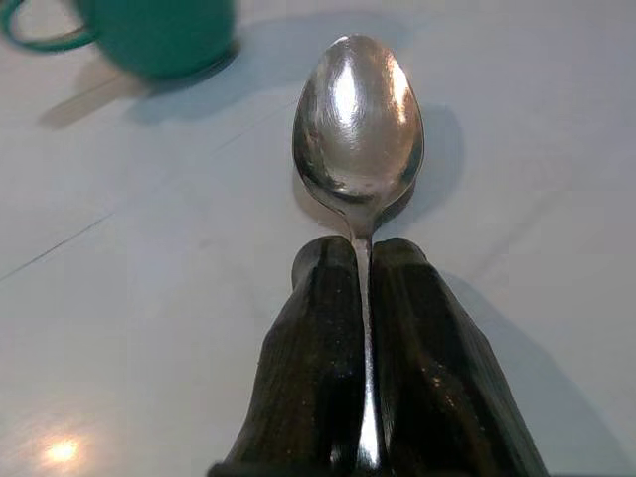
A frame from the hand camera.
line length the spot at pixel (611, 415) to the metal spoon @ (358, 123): 4 in
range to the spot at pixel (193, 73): 8 in
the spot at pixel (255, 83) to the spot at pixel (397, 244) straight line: 5 in
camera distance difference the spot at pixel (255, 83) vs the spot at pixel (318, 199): 3 in
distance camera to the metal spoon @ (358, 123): 5 in
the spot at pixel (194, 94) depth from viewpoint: 8 in
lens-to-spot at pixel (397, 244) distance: 4 in
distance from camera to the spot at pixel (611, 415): 3 in
